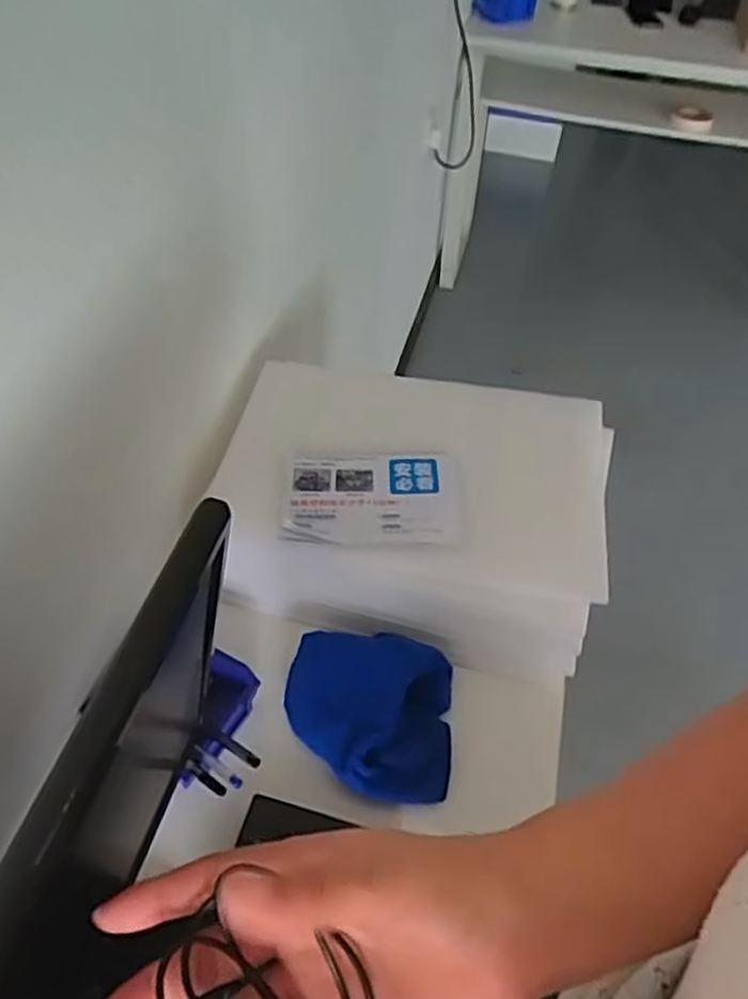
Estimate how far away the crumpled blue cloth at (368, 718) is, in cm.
63.9
